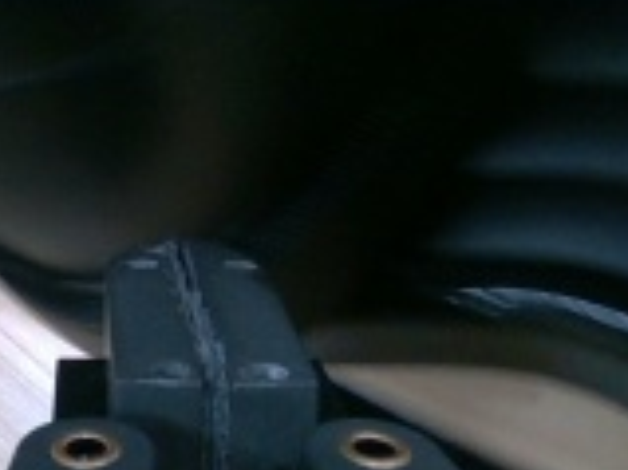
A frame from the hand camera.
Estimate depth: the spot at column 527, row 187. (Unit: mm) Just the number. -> 173
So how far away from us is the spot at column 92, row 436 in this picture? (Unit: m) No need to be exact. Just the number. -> 0.07
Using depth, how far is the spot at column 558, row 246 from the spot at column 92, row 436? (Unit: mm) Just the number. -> 111
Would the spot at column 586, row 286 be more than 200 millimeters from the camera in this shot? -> No
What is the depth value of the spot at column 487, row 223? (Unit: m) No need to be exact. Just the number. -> 0.17
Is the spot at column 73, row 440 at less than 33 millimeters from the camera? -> No
